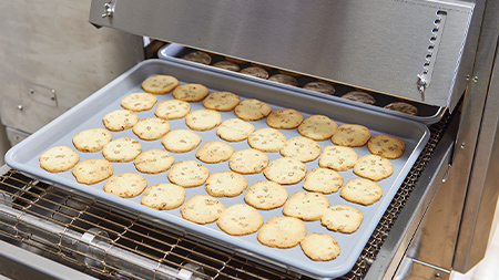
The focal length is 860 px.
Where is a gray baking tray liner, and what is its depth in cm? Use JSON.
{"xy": [342, 90], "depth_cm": 155.5}
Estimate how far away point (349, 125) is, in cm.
146.0
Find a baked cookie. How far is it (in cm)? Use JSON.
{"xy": [306, 205], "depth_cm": 128.1}
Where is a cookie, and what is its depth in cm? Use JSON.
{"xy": [282, 231], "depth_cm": 122.6}
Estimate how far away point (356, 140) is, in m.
1.425
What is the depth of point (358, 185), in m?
1.316
